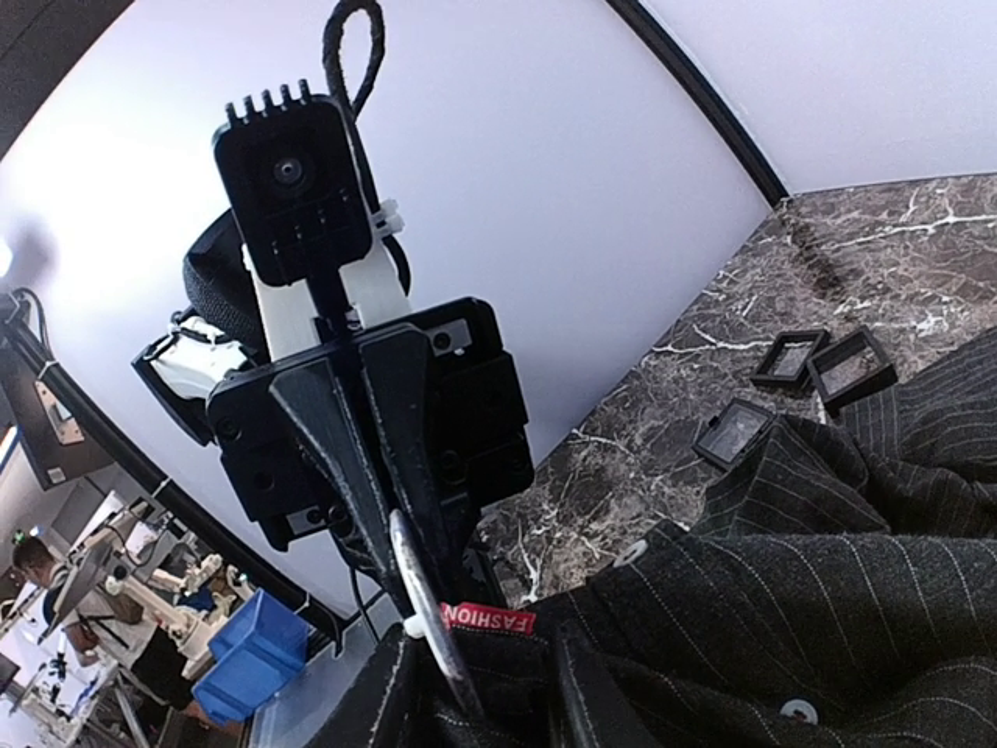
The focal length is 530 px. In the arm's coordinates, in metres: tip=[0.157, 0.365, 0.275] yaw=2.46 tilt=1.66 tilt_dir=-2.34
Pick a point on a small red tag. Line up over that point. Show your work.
Small red tag: at (469, 614)
Going straight down, the gripper lands at: (486, 645)
Error right in the image ≈ 0.002 m
Error up in the image ≈ 0.001 m
Image right, in the arm's axes = (cos(yaw), sin(yaw)) = (cos(2.46), sin(2.46)) = (-0.777, 0.630)
Image up, in the arm's axes = (-sin(yaw), cos(yaw)) = (-0.630, -0.777)
Move = error right * image right + error up * image up = 0.002 * (-0.777, 0.630) + 0.001 * (-0.630, -0.777) = (-0.002, 0.000) m
Goal = tip + move = (0.157, 0.365) + (-0.002, 0.000) = (0.155, 0.365) m
Length of the move = sqrt((-0.002)^2 + 0.000^2) = 0.002 m
Lined up already (within 0.02 m)? 0.002 < 0.02, so yes
